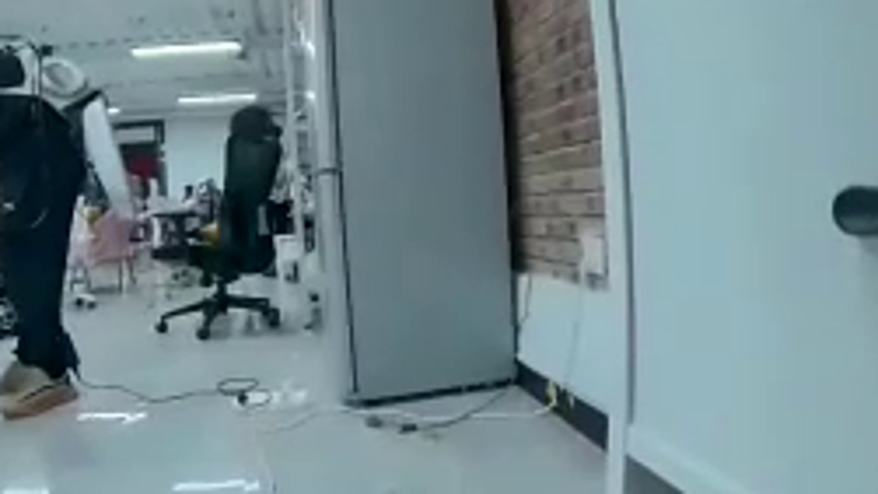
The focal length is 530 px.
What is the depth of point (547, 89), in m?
1.373
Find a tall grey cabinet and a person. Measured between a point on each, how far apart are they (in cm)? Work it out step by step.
Tall grey cabinet: at (404, 134), depth ≈ 146.8 cm
Person: at (15, 218), depth ≈ 142.7 cm
Offset across the image ≈ 123.2 cm
Depth offset = 146.8 - 142.7 = 4.1 cm
Distance = sqrt(offset across the image^2 + depth offset^2) = sqrt(123.2^2 + 4.1^2) = 123.3 cm
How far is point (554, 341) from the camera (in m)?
1.374
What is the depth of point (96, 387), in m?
1.716
